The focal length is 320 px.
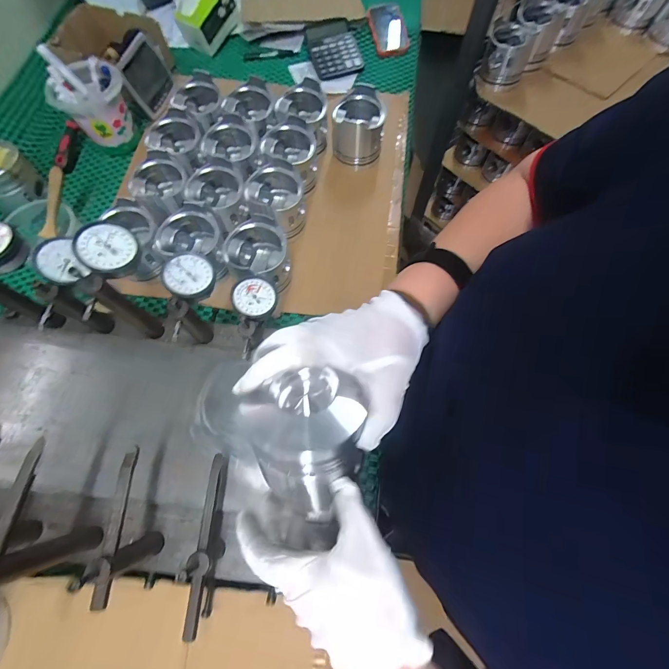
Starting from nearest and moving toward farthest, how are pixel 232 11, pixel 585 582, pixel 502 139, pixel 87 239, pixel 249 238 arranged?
pixel 585 582, pixel 87 239, pixel 249 238, pixel 232 11, pixel 502 139

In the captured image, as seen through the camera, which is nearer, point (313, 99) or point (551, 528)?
point (551, 528)

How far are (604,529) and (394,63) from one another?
3.809 feet

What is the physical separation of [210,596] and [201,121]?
814mm

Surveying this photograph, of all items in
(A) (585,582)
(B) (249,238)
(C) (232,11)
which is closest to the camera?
(A) (585,582)

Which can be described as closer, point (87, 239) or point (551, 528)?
point (551, 528)

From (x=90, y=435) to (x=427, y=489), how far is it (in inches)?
15.25

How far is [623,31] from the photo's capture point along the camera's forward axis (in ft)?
3.296

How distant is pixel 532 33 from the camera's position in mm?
844

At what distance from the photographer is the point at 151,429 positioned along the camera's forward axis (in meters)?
0.385

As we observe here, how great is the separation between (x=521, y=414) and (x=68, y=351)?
1.722 feet

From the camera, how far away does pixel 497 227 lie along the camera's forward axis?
0.301 metres

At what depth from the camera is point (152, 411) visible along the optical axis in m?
0.393

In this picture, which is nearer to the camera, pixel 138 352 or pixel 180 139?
pixel 138 352

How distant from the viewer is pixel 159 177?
2.107 ft

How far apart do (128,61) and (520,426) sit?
1077mm

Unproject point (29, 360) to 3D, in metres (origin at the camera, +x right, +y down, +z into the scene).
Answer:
(-0.380, 0.032, 0.401)

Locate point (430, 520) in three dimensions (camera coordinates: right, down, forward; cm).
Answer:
(8.4, 16.3, 28.2)

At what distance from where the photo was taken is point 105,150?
746 mm

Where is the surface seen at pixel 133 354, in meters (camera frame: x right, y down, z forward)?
(-0.259, 0.026, 0.414)

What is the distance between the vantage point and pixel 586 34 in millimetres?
974

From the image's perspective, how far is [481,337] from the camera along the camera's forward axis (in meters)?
0.306

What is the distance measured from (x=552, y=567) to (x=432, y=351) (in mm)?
192
